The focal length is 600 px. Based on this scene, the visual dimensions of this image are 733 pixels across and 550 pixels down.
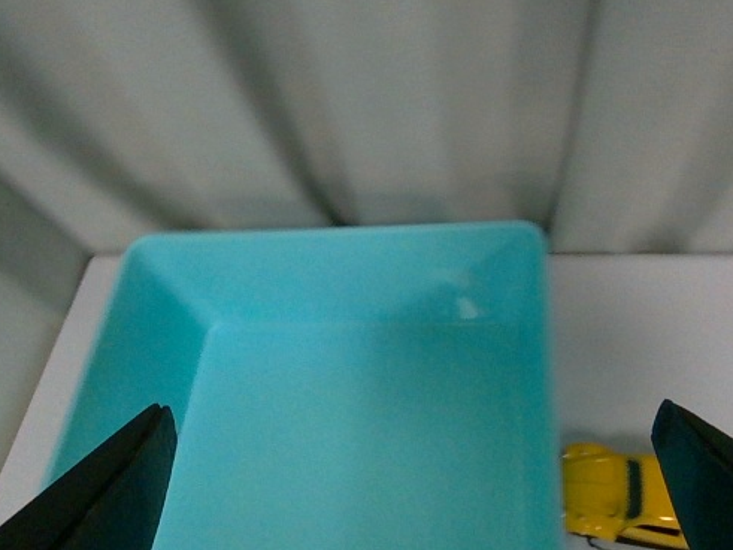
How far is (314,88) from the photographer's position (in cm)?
30.2

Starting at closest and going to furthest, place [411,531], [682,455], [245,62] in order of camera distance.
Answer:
1. [682,455]
2. [245,62]
3. [411,531]

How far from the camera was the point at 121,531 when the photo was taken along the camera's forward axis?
80 mm

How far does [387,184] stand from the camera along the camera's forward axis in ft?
1.18

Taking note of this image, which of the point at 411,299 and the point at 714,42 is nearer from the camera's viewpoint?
the point at 714,42

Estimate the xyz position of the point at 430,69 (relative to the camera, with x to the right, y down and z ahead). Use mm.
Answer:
(29, -94, 275)

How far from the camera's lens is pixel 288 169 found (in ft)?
1.16

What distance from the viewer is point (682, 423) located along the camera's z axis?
93 millimetres

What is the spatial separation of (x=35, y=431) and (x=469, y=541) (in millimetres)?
316

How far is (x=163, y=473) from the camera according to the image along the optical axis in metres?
0.09

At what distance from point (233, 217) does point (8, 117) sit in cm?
14.5

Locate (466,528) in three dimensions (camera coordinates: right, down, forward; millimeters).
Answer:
(57, 144, 337)

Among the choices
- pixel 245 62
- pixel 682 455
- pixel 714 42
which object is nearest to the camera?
pixel 682 455

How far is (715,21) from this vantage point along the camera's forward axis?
23.9 cm

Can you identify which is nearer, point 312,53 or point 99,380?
point 312,53

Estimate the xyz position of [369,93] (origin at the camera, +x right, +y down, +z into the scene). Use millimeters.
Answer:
(1, -89, 294)

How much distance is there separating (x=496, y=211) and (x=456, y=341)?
0.293 feet

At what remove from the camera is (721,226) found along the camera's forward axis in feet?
1.22

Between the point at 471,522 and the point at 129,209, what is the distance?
30.9 cm

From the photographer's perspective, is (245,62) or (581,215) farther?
(581,215)

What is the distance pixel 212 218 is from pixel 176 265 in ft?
0.17

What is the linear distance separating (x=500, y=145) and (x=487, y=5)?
0.304 feet

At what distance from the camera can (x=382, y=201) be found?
37.6cm
